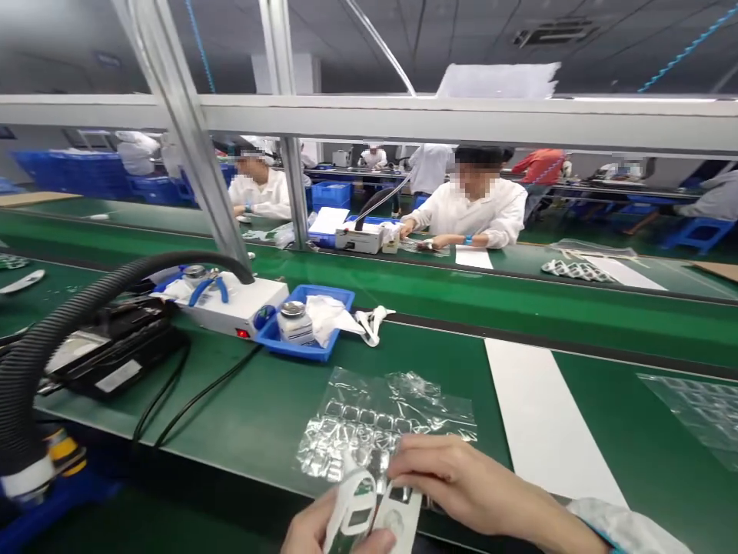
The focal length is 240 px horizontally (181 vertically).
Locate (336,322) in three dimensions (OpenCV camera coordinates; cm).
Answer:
(-6.5, 11.9, 46.9)

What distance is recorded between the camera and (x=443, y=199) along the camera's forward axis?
43.45 inches

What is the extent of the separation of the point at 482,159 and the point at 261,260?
1192 millimetres

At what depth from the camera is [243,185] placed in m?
1.23

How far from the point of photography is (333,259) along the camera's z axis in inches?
35.52

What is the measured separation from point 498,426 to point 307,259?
79.4 cm

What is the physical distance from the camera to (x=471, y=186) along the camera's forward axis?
3.169 ft

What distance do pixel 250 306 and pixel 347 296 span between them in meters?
0.20

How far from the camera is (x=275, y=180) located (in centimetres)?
119.6

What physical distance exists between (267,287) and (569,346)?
0.64m

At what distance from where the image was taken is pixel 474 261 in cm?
89.8

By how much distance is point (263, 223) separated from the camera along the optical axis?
46.47 inches

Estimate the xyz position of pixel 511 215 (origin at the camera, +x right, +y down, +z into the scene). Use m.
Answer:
(0.557, -0.322, 0.974)

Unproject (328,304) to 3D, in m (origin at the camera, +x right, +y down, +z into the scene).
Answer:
(-0.093, 0.081, 0.536)

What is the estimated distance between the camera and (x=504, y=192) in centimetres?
100.6

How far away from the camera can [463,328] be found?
54.8cm
